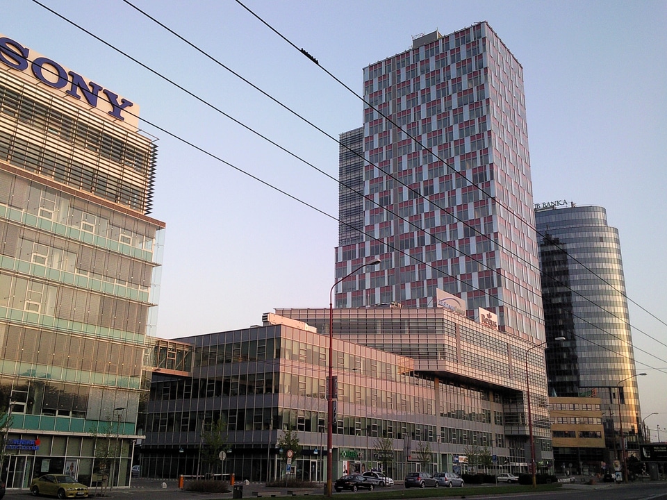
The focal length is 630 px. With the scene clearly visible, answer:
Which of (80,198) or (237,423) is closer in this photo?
(80,198)

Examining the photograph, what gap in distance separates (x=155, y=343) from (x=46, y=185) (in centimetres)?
2632

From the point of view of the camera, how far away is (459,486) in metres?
61.6

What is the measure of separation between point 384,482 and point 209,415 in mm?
20509

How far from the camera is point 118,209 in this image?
168 ft

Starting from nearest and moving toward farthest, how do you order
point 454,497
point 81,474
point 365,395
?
1. point 454,497
2. point 81,474
3. point 365,395

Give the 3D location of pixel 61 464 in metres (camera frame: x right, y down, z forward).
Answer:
(-19.20, 15.18, 44.44)

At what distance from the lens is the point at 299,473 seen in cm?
6406

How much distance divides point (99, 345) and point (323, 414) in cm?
2859

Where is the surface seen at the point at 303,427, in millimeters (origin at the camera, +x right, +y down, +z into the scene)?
(-3165, 18590, 65938)

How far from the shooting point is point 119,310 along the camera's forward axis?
50.2 metres

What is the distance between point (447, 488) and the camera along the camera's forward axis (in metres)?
54.6

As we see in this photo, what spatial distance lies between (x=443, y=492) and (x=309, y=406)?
79.7 feet

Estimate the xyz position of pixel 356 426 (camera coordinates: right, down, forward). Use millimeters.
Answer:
(2696, 20402, 72938)

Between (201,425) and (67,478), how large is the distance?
3305 cm

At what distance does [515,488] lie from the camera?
5222 centimetres

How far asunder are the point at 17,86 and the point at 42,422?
23.9 m

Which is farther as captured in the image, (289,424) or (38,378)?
(289,424)

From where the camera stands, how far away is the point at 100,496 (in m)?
38.0

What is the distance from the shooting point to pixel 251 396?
2598 inches

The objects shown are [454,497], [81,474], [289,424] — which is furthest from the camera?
[289,424]

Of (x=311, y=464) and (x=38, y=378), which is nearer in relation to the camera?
(x=38, y=378)

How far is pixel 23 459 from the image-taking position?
4253 cm
